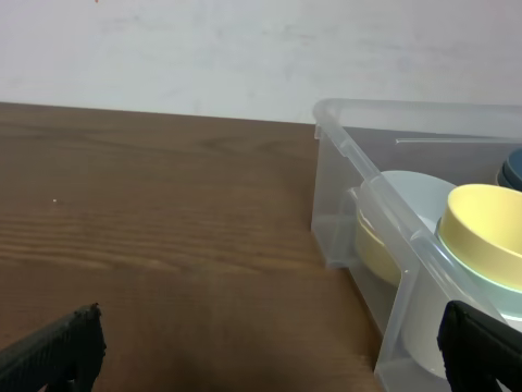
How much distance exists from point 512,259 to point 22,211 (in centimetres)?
42.0

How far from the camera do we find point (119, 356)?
0.249 meters

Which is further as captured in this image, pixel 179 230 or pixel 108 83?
pixel 108 83

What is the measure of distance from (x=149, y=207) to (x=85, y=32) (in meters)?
0.320

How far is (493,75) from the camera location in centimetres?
57.0

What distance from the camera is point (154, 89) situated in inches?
22.62

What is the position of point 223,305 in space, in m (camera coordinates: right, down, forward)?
(-0.031, 0.091, 0.293)

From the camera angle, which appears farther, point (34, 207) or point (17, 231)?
point (34, 207)

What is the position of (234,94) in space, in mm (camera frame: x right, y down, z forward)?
(-44, -166, 583)

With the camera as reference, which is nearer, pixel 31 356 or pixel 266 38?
pixel 31 356

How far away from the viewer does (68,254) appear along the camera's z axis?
32.4cm

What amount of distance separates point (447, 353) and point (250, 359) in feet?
0.629

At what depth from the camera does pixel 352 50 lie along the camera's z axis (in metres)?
0.544

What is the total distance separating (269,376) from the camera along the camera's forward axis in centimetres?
24.8

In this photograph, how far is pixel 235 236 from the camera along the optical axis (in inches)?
14.42

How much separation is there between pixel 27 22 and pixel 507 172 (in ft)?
2.111

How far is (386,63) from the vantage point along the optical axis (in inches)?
21.90
